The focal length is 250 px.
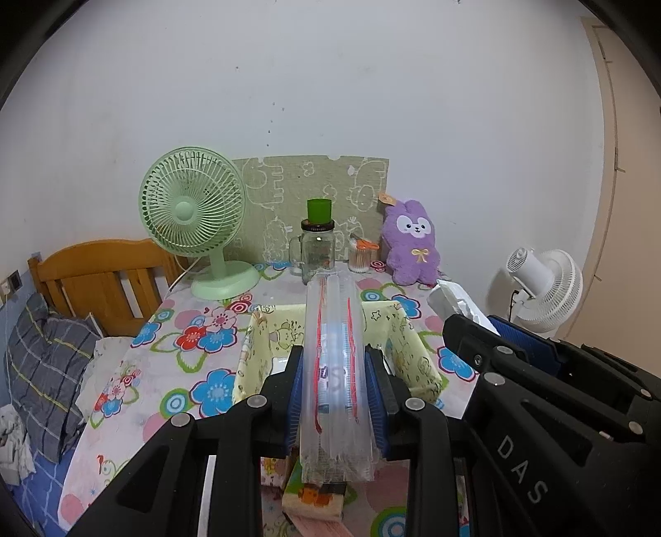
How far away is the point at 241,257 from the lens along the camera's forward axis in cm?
67.3

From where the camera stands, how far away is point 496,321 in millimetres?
124

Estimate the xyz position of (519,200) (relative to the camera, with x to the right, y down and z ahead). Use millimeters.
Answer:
(627, -298, 649)

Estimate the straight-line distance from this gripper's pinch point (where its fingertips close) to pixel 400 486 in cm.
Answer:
20.2

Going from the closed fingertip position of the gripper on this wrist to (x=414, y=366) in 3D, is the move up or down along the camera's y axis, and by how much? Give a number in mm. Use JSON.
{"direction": "down", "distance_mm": 52}

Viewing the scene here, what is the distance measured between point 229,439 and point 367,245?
55.2 centimetres

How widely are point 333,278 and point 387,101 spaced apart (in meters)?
0.608

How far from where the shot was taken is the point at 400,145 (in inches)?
22.10

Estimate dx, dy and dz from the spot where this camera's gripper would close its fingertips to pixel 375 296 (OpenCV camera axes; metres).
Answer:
(0.090, -0.018, 0.406)

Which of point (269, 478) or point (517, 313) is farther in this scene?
point (517, 313)

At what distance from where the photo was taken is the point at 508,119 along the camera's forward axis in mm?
512

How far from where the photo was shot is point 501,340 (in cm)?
8.8

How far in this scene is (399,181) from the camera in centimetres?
61.0

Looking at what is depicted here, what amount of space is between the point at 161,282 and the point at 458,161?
0.955 m

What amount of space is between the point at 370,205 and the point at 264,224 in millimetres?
284

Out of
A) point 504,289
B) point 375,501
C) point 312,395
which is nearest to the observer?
point 312,395

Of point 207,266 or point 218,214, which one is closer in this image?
point 218,214

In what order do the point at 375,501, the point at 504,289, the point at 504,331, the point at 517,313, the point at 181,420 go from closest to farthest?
the point at 181,420, the point at 504,331, the point at 375,501, the point at 517,313, the point at 504,289

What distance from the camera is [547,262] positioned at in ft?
2.010

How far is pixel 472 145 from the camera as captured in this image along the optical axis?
1.843ft

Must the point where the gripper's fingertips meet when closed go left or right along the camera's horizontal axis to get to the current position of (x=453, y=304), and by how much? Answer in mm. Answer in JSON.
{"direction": "right", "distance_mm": 64}

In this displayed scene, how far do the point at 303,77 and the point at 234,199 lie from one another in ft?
1.217

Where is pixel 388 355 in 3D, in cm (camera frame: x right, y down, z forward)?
(7.9, 9.5, 34.6)

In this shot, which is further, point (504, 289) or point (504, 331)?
point (504, 289)

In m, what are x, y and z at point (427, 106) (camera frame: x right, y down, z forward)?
(0.248, -0.478, 0.506)

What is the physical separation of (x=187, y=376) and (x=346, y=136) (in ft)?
1.993

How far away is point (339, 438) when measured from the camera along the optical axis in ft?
0.262
